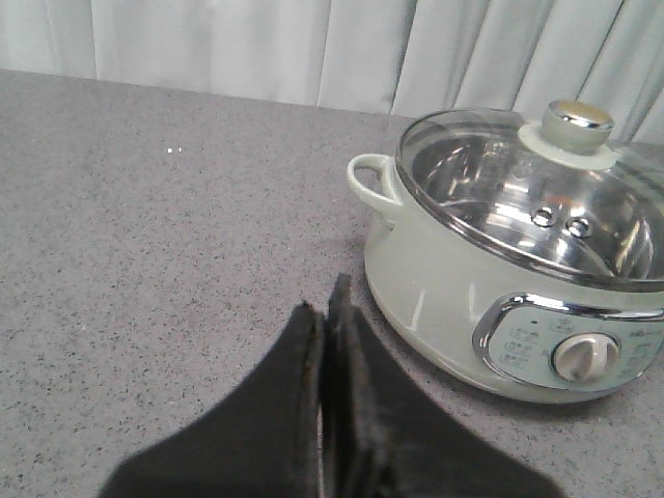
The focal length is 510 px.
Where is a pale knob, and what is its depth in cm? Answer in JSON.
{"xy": [584, 358], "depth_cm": 31.3}
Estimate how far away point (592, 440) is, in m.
0.367
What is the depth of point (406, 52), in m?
0.734
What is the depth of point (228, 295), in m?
0.432
